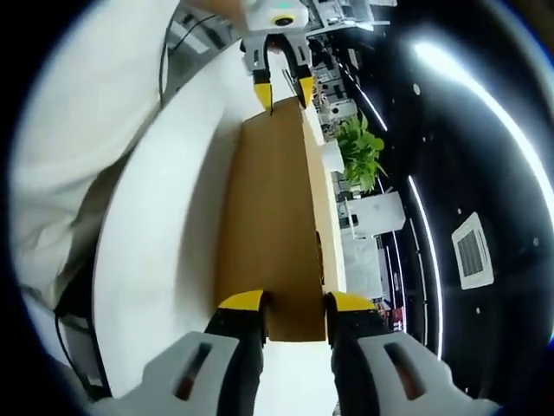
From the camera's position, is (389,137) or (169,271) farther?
(389,137)

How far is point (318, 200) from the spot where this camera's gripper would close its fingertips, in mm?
75

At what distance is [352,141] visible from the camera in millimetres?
715

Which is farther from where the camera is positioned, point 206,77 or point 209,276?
point 206,77

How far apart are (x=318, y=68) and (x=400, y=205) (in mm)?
5032

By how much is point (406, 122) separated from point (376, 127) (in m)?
1.671

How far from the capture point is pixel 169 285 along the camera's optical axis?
10.9 centimetres

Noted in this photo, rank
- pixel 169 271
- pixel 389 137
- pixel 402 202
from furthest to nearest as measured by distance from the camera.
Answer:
pixel 402 202
pixel 389 137
pixel 169 271

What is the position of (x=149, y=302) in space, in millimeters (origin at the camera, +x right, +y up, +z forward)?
(-100, -64, 87)

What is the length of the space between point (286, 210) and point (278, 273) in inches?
2.05

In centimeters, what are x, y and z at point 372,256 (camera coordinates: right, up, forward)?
(57.7, -32.2, 116.2)

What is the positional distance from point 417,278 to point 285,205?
5.670 m

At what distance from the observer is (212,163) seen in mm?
188

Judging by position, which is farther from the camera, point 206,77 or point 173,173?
point 206,77

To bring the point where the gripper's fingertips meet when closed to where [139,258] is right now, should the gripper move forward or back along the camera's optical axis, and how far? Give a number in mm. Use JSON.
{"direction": "back", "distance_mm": 36}

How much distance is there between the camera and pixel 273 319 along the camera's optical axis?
115 millimetres

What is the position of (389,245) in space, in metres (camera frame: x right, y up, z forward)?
(3.154, -1.104, 5.158)

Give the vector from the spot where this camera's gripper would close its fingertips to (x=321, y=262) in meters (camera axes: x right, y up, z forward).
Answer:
(0.011, 0.018, 0.001)

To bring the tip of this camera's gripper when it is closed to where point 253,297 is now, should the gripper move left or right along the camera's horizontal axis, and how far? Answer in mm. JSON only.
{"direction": "left", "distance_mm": 33}

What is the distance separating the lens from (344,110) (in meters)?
4.816

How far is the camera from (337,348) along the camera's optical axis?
6.4cm

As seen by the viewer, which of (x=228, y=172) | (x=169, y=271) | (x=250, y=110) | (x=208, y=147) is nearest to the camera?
(x=169, y=271)

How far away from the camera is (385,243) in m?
5.233

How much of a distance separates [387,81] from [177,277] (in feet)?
15.525

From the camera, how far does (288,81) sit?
699mm

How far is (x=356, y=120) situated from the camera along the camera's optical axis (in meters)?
0.746

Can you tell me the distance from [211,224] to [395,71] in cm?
422.6
